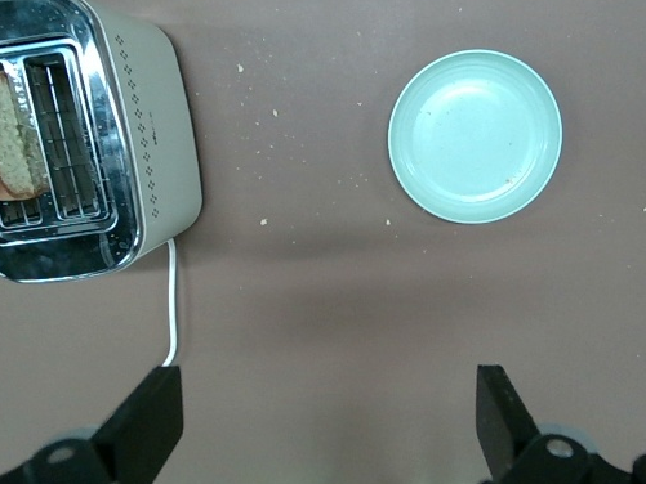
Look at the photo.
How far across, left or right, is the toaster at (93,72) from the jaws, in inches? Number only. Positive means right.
-8.3

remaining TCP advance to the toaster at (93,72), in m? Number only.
0.256

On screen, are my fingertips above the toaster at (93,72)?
no

